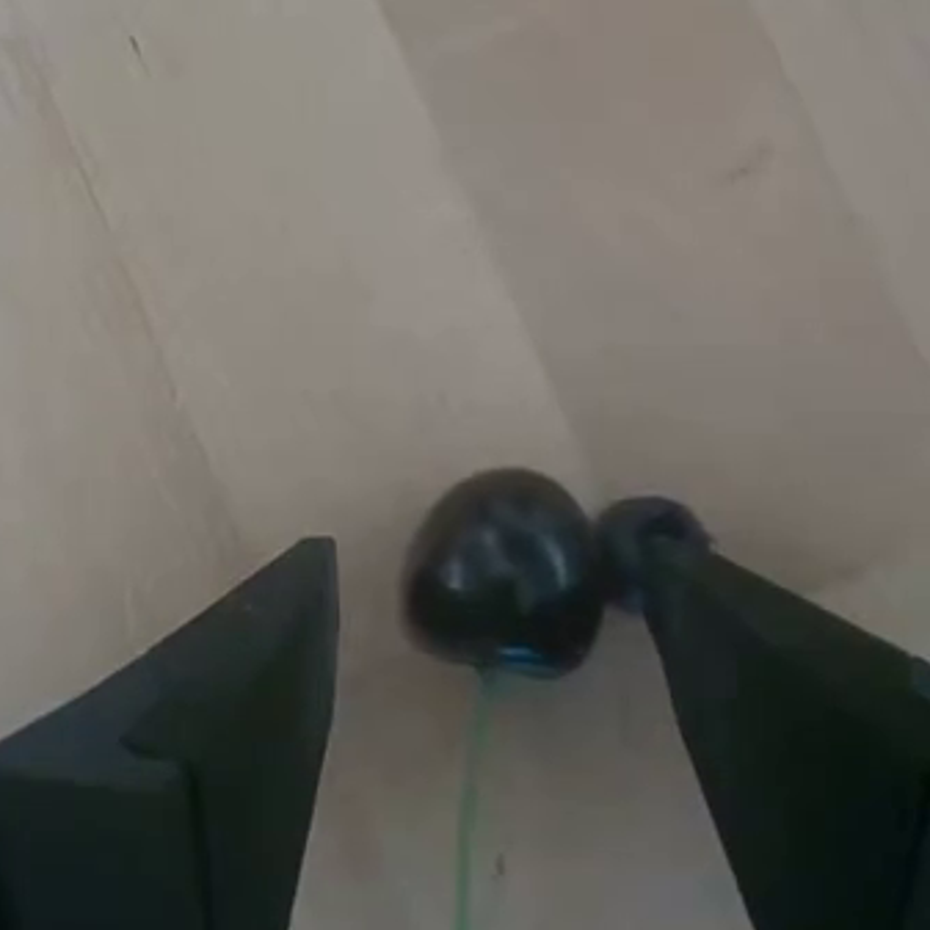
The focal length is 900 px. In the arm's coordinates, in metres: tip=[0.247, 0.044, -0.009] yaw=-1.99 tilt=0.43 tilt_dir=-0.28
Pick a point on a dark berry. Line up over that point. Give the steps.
Dark berry: pixel (506, 575)
Spot straight below the gripper: (513, 597)
Offset right in the image ≈ -0.001 m
Offset up in the image ≈ 0.004 m
Image right, in the arm's axes = (cos(yaw), sin(yaw)) = (cos(-1.99), sin(-1.99)) = (-0.407, -0.913)
Image up, in the arm's axes = (-sin(yaw), cos(yaw)) = (0.913, -0.407)
Move = offset right · image right + offset up · image up = -0.001 · (-0.407, -0.913) + 0.004 · (0.913, -0.407) = (0.004, -0.001) m
Target = tip + move = (0.247, 0.044) + (0.004, -0.001) = (0.251, 0.043) m
Length of the move = √(0.004² + (-0.001)²) = 0.004 m
Lined up before moving (within 0.02 m)? 0.004 < 0.02, so yes
